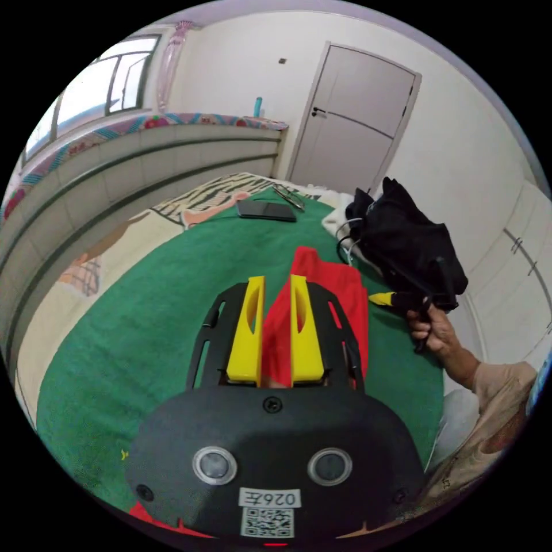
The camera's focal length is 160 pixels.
I need the actual distance from the point at column 310, row 179 to the point at column 172, row 236, not the on-screen one.
Options: 203.9 centimeters | 96.1 centimeters
203.9 centimeters
Tell me the distance between the point at column 307, row 140 and the point at column 215, row 169.
Options: 125.5 centimeters | 245.9 centimeters
125.5 centimeters
Which is nearer to us in this shot, the point at column 331, row 236 or the point at column 307, row 140?
Options: the point at column 307, row 140 | the point at column 331, row 236
the point at column 331, row 236
How far away does the point at column 215, row 169 sit from the point where this was shot?
Options: 291.6 centimeters | 105.2 centimeters | 207.6 centimeters | 147.8 centimeters
105.2 centimeters
I'd like to know how much farther the point at column 286, row 170 is than the point at column 229, row 229 from where the camera is.
Options: 147.5 centimeters | 234.6 centimeters
147.5 centimeters
What's the distance to the point at column 310, row 179 from the camera position?
Options: 183.1 centimeters | 26.1 centimeters | 50.0 centimeters | 95.7 centimeters
183.1 centimeters
From where this photo was taken, how far away is the point at column 172, row 236?
Options: 3.1 centimeters | 14.7 centimeters | 6.7 centimeters | 31.9 centimeters
31.9 centimeters
